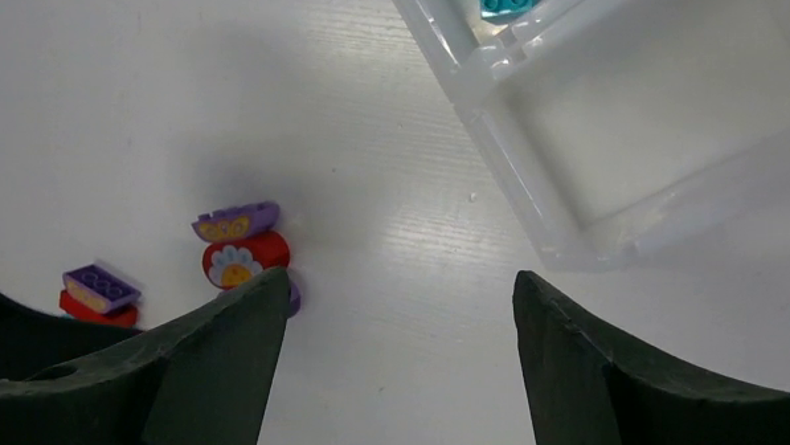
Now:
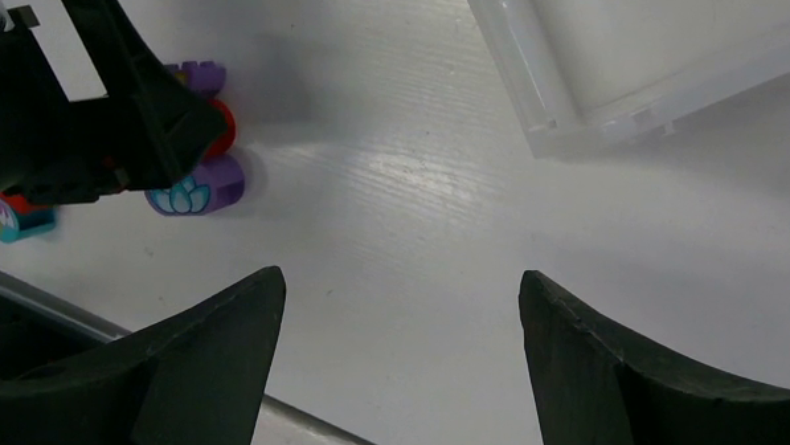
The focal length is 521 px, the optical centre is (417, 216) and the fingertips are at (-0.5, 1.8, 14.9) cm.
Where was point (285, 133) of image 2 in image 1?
[331, 253]
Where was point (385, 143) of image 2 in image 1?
[417, 258]
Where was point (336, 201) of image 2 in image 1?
[379, 309]
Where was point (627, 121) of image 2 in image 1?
[621, 238]
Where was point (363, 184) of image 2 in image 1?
[401, 293]
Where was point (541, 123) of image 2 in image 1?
[551, 247]
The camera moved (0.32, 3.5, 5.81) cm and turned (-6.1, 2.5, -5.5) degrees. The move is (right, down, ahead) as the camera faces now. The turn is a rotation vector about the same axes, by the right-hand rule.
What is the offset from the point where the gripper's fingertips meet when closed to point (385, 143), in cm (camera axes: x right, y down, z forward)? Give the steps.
Match in image 1: (417, 258)
Lens distortion: small
Corrected for the turn = (417, 258) rotated by (6.1, -2.5, 5.5) degrees = (393, 201)
Parallax in y = 201 - 143 = 58 px
Pixels from centre = 201 - 216 = -15 px
Depth = (focal length · move down - pixels from centre · move ahead) / parallax = (521 · 3.5 - (-15) · 5.81) / 58 = (1823.5 - (-87.15)) / 58 = 1910.65 / 58 = 32.9 cm
Right of the camera = (x - centre x) · depth / focal length = (385 - 417) · 32.9 / 521 = -2.0 cm
Down from the camera = (y - centre y) · depth / focal length = (143 - 216) · 32.9 / 521 = -4.6 cm
Offset = (right, down, depth) - fingertips = (-2.0, -4.6, 32.9) - (-0.5, 1.8, 14.9) = (-1.5, -6.4, 18.0) cm
Between the fingers? no
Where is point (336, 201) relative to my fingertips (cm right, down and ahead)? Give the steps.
Match in image 1: (379, 309)
Lens distortion: small
Corrected for the turn = (379, 309) rotated by (6.1, -2.5, 5.5) degrees = (351, 248)
Parallax in y = 248 - 201 = 47 px
Pixels from centre = 248 - 216 = 32 px
Depth = (focal length · move down - pixels from centre · move ahead) / parallax = (521 · 3.5 - 32 · 5.81) / 47 = (1823.5 - 185.92) / 47 = 1637.58 / 47 = 34.8 cm
Right of the camera = (x - centre x) · depth / focal length = (336 - 417) · 34.8 / 521 = -5.4 cm
Down from the camera = (y - centre y) · depth / focal length = (201 - 216) · 34.8 / 521 = -1.0 cm
Offset = (right, down, depth) - fingertips = (-5.4, -1.0, 34.8) - (-0.5, 1.8, 14.9) = (-4.9, -2.8, 19.9) cm
Between the fingers? no
